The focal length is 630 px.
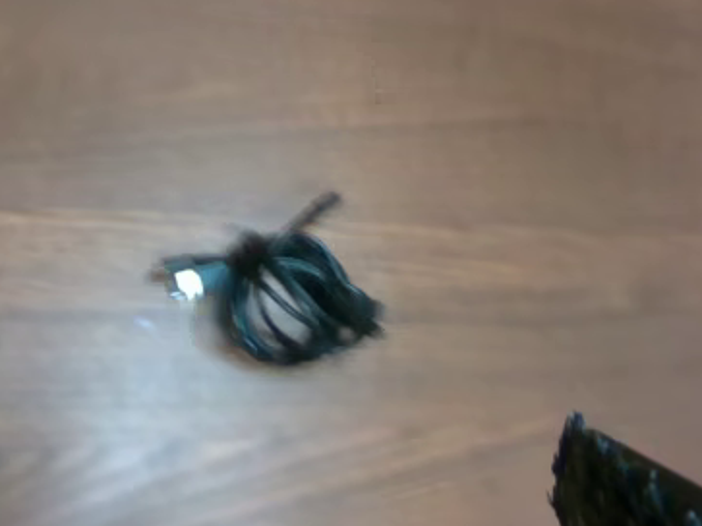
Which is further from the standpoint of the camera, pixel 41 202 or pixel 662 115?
pixel 662 115

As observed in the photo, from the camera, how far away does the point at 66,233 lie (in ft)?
1.368

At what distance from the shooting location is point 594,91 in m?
0.677

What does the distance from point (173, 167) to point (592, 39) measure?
486mm

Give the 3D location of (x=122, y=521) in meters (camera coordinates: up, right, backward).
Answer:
(-0.164, -0.145, -0.388)

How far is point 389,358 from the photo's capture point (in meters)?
0.498

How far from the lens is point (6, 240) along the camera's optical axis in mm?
399

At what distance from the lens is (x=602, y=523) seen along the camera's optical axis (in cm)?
9.1

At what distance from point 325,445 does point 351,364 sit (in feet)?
0.204

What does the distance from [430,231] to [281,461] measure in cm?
22.6

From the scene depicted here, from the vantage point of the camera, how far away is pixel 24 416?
1.238 feet

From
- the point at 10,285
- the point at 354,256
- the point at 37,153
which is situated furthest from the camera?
the point at 354,256

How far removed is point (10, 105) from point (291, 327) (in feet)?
0.854

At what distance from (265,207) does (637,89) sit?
44.9 centimetres

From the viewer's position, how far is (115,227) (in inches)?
17.03

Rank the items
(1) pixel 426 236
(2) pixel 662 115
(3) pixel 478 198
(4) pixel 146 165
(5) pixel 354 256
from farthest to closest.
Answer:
(2) pixel 662 115
(3) pixel 478 198
(1) pixel 426 236
(5) pixel 354 256
(4) pixel 146 165

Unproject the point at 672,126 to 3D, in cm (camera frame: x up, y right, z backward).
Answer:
(14.6, 33.5, -71.1)

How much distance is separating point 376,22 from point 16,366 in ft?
1.402

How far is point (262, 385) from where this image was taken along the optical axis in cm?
45.0

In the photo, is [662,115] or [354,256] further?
[662,115]

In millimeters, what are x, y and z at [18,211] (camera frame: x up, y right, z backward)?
(35, -230, -406)

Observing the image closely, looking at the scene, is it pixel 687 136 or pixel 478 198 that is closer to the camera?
pixel 478 198

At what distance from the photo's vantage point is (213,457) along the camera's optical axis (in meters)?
0.423
